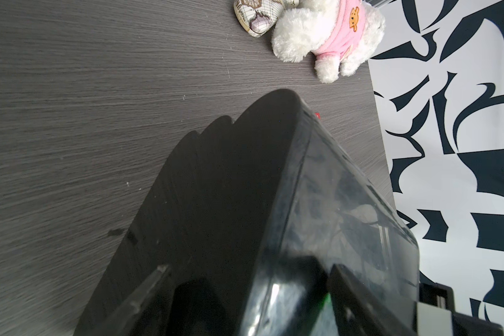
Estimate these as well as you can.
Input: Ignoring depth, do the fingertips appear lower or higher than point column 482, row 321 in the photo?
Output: higher
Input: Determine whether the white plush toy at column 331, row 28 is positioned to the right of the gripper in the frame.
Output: yes
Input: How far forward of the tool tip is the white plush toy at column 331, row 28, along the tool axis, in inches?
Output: approx. 14.7 inches
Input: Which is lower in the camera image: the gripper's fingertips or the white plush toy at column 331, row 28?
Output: the gripper's fingertips
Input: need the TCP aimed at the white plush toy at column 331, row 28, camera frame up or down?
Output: up
